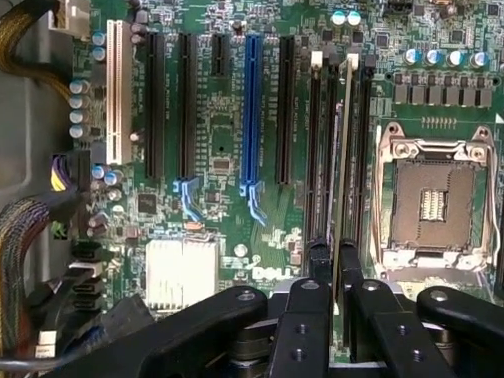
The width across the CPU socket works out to 7.6cm.
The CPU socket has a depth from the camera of 24.7cm.
